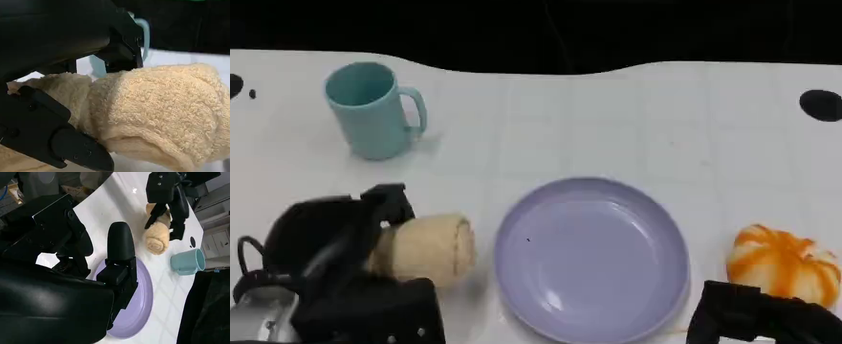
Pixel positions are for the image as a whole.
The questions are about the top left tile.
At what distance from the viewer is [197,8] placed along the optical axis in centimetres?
71.6

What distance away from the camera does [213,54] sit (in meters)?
0.739

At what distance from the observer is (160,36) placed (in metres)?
0.854

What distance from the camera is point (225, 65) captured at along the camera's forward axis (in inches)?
13.98

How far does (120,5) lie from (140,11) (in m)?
0.115

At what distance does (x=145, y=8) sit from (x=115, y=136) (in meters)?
0.846

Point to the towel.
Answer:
[164, 112]

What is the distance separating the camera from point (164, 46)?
2.817ft

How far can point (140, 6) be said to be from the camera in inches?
33.81

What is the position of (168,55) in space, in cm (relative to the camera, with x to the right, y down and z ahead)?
(11.7, -6.8, 42.5)

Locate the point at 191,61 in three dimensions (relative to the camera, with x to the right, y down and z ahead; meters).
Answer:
(0.152, -0.050, 0.385)

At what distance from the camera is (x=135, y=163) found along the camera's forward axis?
0.171 metres

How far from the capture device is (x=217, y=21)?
27.32 inches

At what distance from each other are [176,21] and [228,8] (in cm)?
18.3
